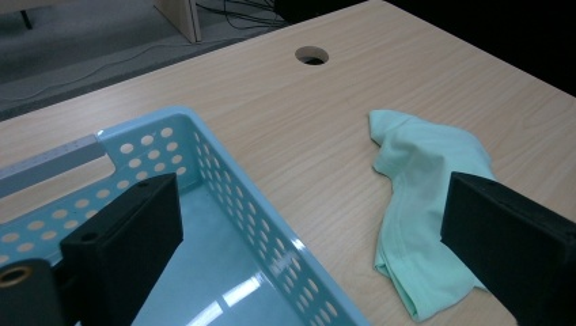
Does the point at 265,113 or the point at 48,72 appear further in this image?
the point at 48,72

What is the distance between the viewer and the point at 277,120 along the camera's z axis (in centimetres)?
34.1

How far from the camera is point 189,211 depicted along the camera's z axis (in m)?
0.26

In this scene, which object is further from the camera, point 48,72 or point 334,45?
point 48,72

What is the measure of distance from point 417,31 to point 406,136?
320mm

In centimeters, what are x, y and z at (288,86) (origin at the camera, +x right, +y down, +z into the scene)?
(0.1, -10.0, 38.1)

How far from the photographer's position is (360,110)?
36.1cm

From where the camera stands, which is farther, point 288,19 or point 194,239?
point 288,19

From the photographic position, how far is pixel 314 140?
325mm

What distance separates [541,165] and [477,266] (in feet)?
1.12

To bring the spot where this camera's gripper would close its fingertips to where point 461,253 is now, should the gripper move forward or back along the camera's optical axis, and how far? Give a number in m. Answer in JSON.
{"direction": "back", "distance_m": 0.027}

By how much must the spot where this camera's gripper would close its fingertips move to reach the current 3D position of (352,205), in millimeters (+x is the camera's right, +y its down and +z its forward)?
(51, 32, 163)

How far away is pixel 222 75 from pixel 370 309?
0.32 m

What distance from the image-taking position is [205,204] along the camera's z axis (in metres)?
0.26

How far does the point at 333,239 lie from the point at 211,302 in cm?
10.9

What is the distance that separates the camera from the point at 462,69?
43.7 cm

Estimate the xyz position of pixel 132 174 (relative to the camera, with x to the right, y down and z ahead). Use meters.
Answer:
(-0.121, 0.009, 0.229)

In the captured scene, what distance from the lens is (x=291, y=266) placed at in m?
0.18

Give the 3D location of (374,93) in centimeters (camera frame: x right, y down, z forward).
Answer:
(11.3, -9.2, 38.6)

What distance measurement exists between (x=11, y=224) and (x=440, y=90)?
0.47m

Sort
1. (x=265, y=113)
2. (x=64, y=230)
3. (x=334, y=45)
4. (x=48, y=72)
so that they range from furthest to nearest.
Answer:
(x=48, y=72) > (x=334, y=45) > (x=265, y=113) > (x=64, y=230)

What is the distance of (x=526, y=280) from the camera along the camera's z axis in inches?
2.59

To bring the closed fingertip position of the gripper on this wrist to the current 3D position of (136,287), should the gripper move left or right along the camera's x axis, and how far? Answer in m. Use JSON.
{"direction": "left", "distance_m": 0.046}

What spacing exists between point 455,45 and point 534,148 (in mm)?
223

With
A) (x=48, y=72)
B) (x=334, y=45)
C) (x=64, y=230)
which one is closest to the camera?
(x=64, y=230)

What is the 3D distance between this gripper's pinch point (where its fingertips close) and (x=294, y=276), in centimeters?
9.4

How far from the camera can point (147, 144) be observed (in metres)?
0.22
